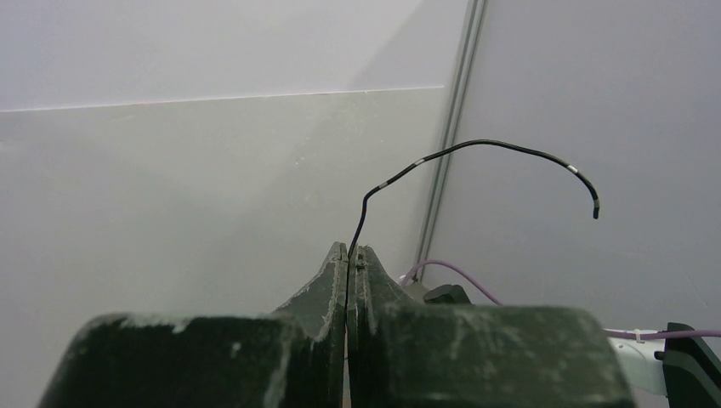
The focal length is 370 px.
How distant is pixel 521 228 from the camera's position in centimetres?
88.8

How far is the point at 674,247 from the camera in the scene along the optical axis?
2.230 feet

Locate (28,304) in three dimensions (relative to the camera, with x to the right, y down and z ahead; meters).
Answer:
(-0.418, 0.126, 0.458)

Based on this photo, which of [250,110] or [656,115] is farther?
[656,115]

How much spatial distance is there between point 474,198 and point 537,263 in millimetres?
218

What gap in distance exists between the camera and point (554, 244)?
0.839 m

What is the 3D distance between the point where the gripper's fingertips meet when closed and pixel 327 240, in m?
0.672

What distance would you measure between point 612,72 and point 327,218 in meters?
0.619

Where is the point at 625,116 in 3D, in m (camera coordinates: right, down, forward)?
(0.500, -0.166, 0.686)

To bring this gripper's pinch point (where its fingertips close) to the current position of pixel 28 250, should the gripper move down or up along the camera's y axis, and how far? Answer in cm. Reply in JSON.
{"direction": "down", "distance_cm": 3.6}

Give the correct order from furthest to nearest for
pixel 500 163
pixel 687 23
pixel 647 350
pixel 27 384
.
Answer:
pixel 500 163
pixel 687 23
pixel 27 384
pixel 647 350

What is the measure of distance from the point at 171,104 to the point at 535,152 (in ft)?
2.363

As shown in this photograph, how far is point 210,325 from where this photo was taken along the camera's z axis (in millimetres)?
33

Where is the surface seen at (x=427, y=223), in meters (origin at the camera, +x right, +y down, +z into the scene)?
(0.195, 0.053, 1.073)

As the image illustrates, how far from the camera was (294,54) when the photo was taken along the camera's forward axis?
583 mm

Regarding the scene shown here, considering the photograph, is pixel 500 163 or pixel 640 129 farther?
pixel 500 163

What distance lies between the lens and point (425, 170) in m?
0.973

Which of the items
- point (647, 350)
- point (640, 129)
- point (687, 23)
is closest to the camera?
point (647, 350)

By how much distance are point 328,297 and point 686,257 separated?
0.846 m

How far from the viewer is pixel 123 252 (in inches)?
20.32

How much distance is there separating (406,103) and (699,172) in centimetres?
54.5

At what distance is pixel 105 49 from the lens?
0.415m

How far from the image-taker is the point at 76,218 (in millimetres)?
459

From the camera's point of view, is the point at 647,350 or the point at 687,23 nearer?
the point at 647,350

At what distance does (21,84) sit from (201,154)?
0.205 metres

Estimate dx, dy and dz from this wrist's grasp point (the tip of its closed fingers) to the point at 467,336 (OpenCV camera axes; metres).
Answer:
(0.013, -0.007, -0.117)

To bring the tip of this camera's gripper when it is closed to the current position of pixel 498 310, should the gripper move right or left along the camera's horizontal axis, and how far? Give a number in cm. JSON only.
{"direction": "right", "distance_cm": 1.6}
